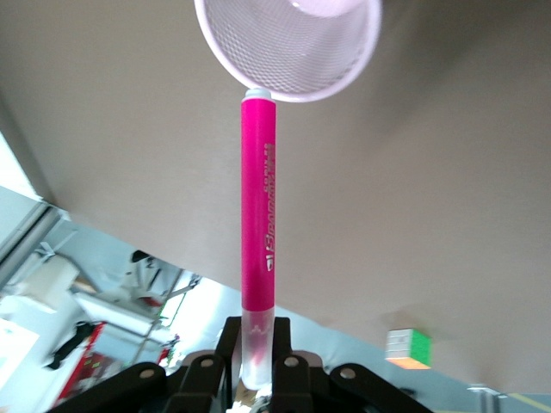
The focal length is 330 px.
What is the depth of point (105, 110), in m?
0.379
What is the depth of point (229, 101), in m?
0.315
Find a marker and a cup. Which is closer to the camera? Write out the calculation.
Marker: pixel (259, 206), depth ≈ 13.8 cm
Cup: pixel (289, 46), depth ≈ 20.5 cm
Comparison: 13.8 < 20.5
Closer to the camera: marker
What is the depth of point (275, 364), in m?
0.118
